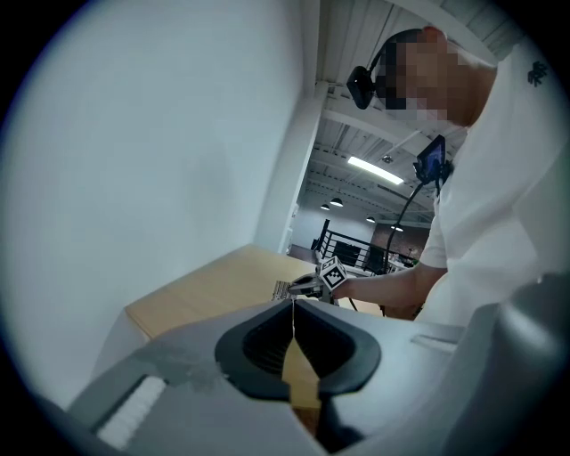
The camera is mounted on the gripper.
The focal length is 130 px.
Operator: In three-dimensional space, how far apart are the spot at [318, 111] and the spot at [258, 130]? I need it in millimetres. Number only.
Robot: 1090
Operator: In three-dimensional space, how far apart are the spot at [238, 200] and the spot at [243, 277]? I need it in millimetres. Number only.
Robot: 441
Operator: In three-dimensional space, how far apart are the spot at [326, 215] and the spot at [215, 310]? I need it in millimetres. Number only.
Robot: 3935
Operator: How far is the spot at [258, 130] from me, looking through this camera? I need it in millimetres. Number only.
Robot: 693
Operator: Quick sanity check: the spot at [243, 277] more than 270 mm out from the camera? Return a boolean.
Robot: true
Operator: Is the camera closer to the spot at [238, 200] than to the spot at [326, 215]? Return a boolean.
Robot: true
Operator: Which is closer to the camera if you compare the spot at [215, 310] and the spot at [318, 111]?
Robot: spot at [215, 310]
